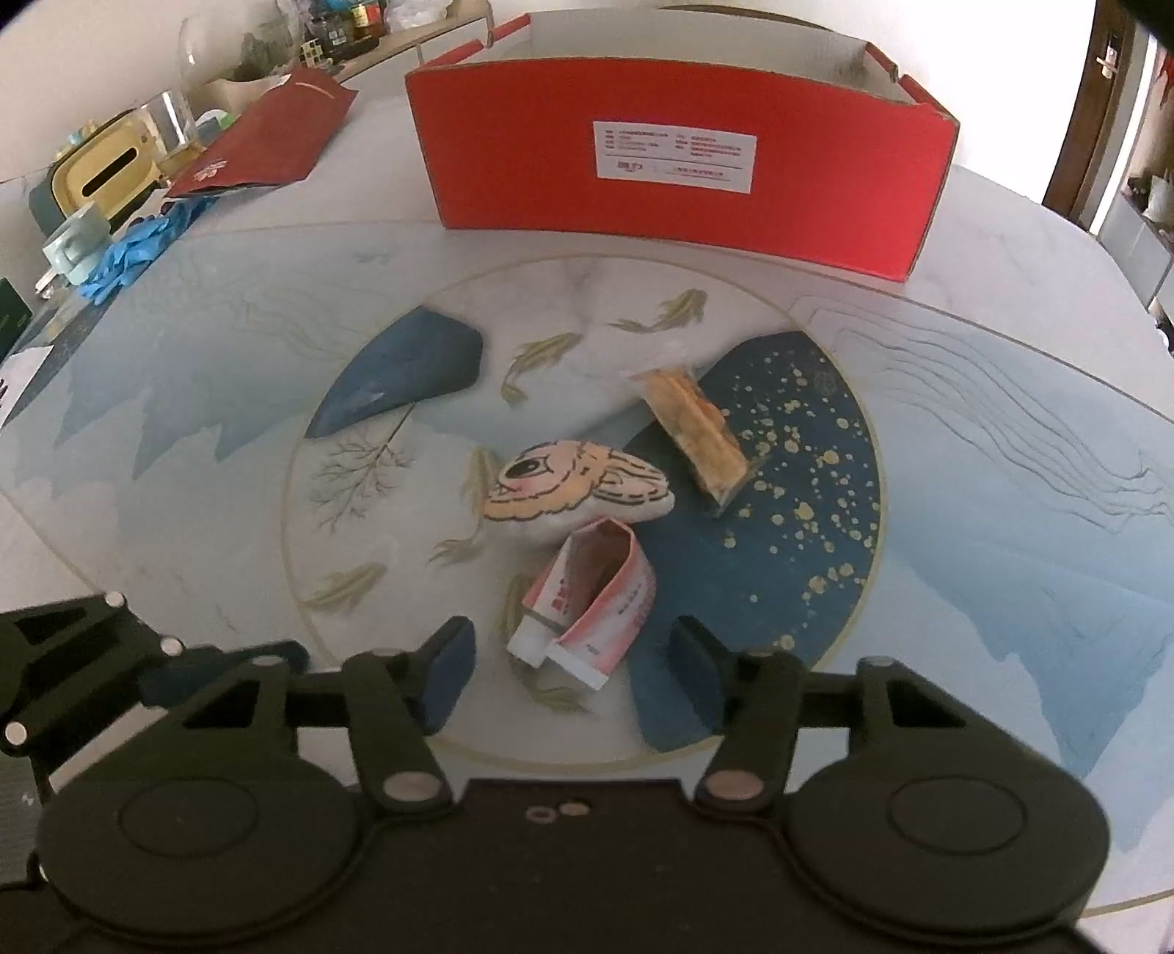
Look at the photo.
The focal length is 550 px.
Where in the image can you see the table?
(990,470)

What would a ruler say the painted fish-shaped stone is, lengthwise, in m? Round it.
0.05 meters

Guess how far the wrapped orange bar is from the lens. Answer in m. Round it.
0.18 meters

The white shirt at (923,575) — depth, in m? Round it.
I don't see any white shirt in this image.

